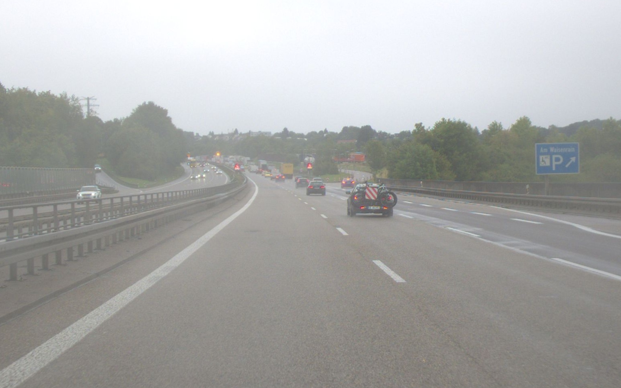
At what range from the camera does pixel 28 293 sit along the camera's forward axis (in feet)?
59.3

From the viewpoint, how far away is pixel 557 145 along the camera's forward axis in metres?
77.8

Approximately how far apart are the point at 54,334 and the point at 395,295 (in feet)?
20.5

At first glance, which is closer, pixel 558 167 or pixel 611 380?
pixel 611 380

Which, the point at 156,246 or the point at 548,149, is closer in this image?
the point at 156,246

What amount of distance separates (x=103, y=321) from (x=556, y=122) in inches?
2549

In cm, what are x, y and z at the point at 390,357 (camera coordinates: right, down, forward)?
(70, 143, 1225)

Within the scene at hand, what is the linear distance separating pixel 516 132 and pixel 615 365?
220 ft

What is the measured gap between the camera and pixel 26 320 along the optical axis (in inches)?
605

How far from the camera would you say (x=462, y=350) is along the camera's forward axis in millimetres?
12812

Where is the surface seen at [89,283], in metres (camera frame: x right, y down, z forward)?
(-3.22, 1.30, 20.18)

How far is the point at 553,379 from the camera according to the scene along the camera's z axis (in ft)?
36.4

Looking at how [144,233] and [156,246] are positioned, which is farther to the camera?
[144,233]

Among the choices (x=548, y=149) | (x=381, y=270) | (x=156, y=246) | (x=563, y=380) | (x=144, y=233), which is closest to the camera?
(x=563, y=380)

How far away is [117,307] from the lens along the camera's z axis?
1705 centimetres

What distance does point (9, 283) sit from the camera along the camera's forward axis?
1894cm

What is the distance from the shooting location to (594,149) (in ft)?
255

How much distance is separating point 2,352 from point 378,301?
674 centimetres

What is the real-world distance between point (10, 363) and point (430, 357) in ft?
12.1

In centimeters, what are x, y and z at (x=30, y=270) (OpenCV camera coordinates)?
(-410, 111, 2029)

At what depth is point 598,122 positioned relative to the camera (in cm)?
7753

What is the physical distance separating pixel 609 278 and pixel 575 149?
56151 mm

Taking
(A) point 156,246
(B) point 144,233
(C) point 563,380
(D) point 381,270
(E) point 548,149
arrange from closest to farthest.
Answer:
1. (C) point 563,380
2. (D) point 381,270
3. (A) point 156,246
4. (B) point 144,233
5. (E) point 548,149
